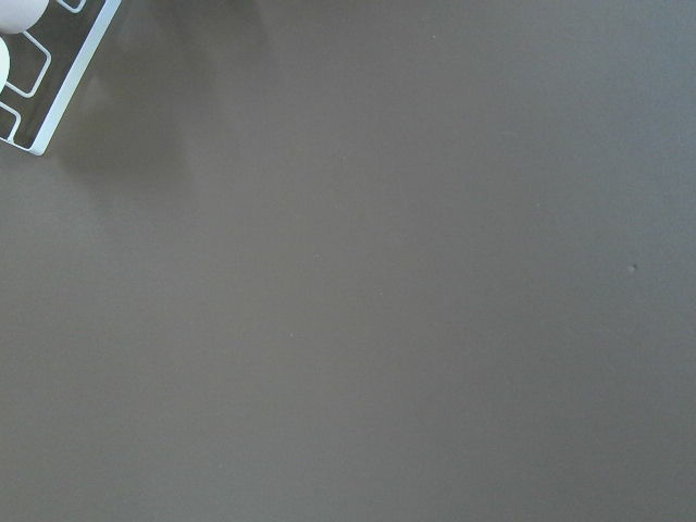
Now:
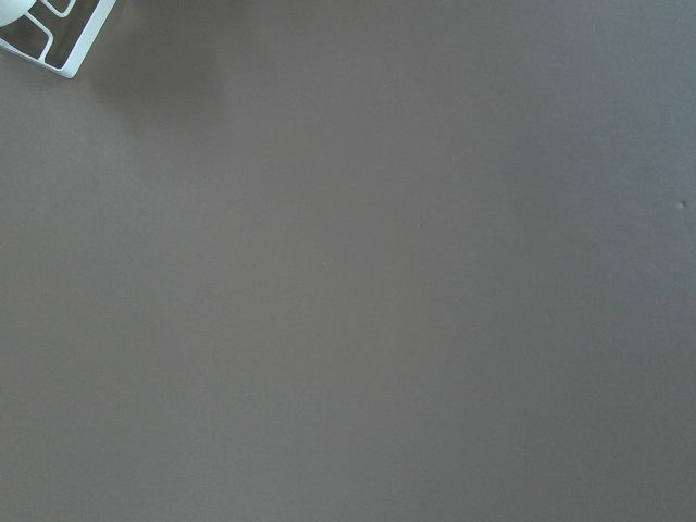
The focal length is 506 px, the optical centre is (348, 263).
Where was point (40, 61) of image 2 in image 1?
[9, 141]
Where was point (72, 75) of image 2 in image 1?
[40, 153]
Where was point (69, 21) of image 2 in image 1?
[35, 100]
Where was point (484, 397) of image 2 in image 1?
[449, 462]
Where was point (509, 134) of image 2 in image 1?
[465, 202]
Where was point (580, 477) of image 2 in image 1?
out of view
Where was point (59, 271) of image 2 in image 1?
[34, 347]
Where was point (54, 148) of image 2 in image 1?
[26, 225]
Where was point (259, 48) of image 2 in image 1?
[221, 122]
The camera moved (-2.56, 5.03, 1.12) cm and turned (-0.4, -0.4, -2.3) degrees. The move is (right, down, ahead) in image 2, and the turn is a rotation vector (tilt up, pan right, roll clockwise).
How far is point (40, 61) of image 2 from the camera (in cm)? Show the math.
Match in image 1: (9, 141)
Lens distortion: small
Without the rotation = (9, 141) rotated by (0.4, 0.4, 2.3) degrees = (19, 124)
Shift in y = 124 - 61 = 63 px
Pixels from centre = 124 - 263 = -139 px
Depth = (focal length * move down - pixels from centre * move ahead) / shift = (506 * 5.03 - (-139) * 1.12) / 63 = (2545.18 - (-155.68)) / 63 = 2700.86 / 63 = 42.9 cm
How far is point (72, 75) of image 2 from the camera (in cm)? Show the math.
Match in image 1: (40, 153)
Lens distortion: small
Without the rotation = (40, 153) rotated by (0.4, 0.4, 2.3) degrees = (49, 138)
Shift in y = 138 - 75 = 63 px
Pixels from centre = 138 - 263 = -125 px
Depth = (focal length * move down - pixels from centre * move ahead) / shift = (506 * 5.03 - (-125) * 1.12) / 63 = (2545.18 - (-140)) / 63 = 2685.18 / 63 = 42.6 cm
